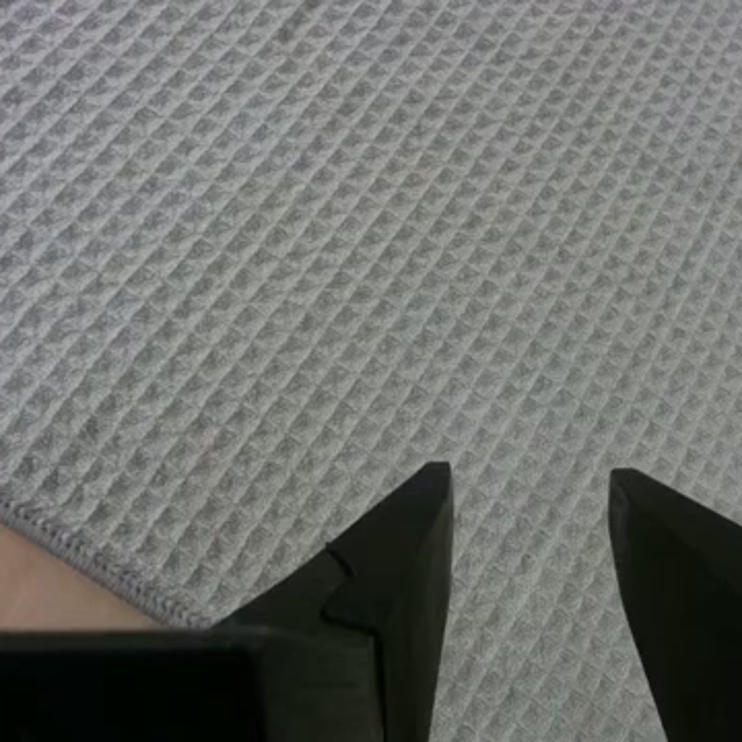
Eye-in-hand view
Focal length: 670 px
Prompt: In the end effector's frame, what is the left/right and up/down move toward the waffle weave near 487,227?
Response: Left: 0.2 in; up: 1.2 in

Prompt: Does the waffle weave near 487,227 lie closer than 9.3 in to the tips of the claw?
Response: Yep

